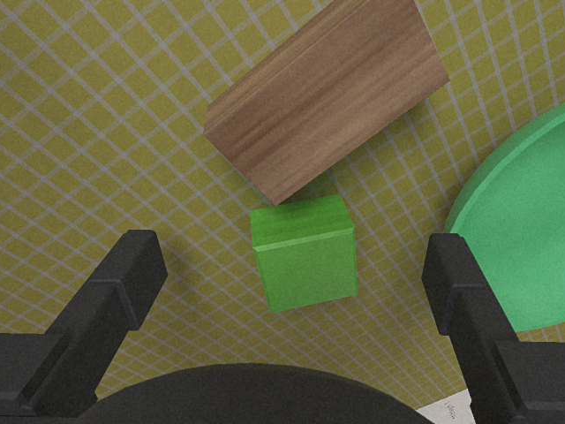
[request] Find the distance between the block at pixel (305,252) and the camera. Roughly is fine.
[reply] I'd say 13 centimetres.
[request] Please compute the straight-line distance between the block at pixel (305,252) and point (353,291). Roughly is fine.
[reply] Approximately 3 centimetres.
[request] What's the 3D distance point (505,162) to point (442,154)? Roughly is fine.
[reply] Somewhere around 3 centimetres.
[request] Estimate the camera's range to point (161,114). Roughly is fine.
[reply] Estimated at 13 centimetres.
[request] I'd like to know which is nearer the camera: point (505,162) or point (442,154).
[reply] Point (505,162), by the look of it.
[request] Is point (256,348) nearer the camera than point (353,291), or is it the reverse?
[reply] Point (353,291) is the nearer one.
[request] Would you say point (122,384) is behind point (258,40), depth-wise, from the camera's view? Answer yes or no.
[reply] Yes
